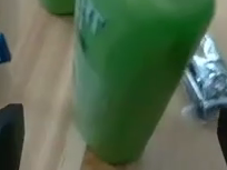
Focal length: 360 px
Prompt: Now find how far the upright green bottle at (x=146, y=3) is from the spot at pixel (x=121, y=70). Measure in millimetres. Answer in JSON.
Response: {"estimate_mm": 21}

Prompt: Tell me the distance from the viewpoint to the upright green bottle at (x=146, y=3). Measure in millimetres. Answer in JSON.
Response: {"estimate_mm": 72}

Prompt: Does the spot at pixel (x=121, y=70) lie beyond 40 millimetres of the camera? Answer in JSON.
Response: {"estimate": true}

Prompt: Who's farther from the camera here, the spot at pixel (x=98, y=115) or the spot at pixel (x=137, y=19)? Answer in JSON.
Response: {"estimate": "spot at pixel (x=98, y=115)"}

Prompt: Which object has the greater depth, the spot at pixel (x=143, y=91) or the spot at pixel (x=45, y=138)? Answer in JSON.
Response: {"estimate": "spot at pixel (x=45, y=138)"}

Prompt: Measure the spot at pixel (x=112, y=60) to the spot at pixel (x=143, y=91), straight line. Measure in millimetres. Answer in JSON.
Response: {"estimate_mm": 13}

